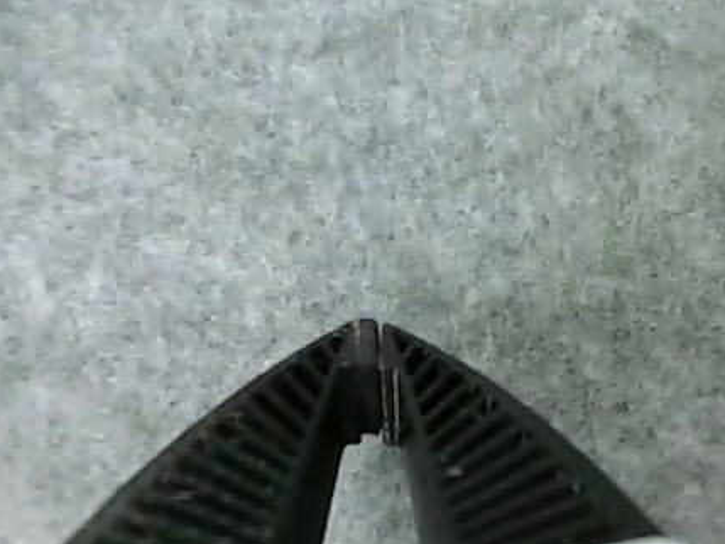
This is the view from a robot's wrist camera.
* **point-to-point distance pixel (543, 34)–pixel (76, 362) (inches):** 4
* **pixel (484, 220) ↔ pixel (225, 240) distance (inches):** 2
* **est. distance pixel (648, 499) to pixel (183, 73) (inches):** 4
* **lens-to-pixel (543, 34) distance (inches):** 5
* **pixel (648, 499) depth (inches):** 5
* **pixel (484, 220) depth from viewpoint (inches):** 5
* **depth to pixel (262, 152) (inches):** 5
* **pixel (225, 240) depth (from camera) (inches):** 6
